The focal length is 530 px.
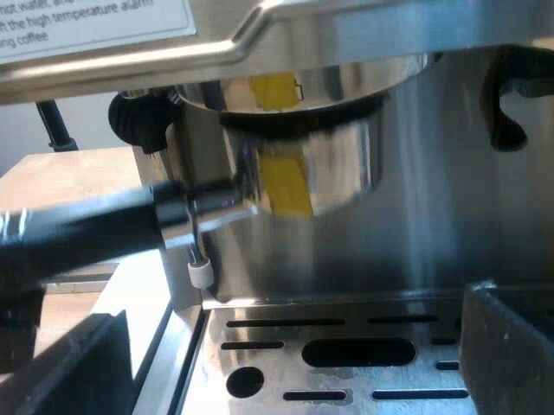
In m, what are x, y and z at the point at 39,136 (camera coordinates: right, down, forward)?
(-0.594, -0.196, 1.291)

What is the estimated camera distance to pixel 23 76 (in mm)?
127

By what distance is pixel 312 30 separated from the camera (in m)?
0.115

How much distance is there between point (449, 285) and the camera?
0.956 ft

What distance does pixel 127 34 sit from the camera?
0.399 feet

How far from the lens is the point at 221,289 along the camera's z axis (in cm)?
30.8

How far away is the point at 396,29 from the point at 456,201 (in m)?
0.166

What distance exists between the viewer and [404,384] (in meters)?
0.248

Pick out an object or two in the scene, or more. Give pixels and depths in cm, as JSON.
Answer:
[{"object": "steam wand", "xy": [197, 259], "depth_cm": 29.0}, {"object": "metal holder", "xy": [303, 172], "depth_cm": 17.7}]

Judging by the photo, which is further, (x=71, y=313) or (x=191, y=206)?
(x=71, y=313)

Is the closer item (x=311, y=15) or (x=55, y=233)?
(x=311, y=15)

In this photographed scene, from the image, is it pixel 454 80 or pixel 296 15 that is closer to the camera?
pixel 296 15

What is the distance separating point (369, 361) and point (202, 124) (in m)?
0.143

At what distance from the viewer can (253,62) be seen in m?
0.121

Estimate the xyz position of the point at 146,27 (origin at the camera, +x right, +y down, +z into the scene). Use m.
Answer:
(-0.031, -0.043, 0.120)

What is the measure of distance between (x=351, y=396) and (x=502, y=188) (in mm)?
123

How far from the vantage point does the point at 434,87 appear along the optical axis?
0.773 feet

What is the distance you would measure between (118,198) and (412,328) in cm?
16.5
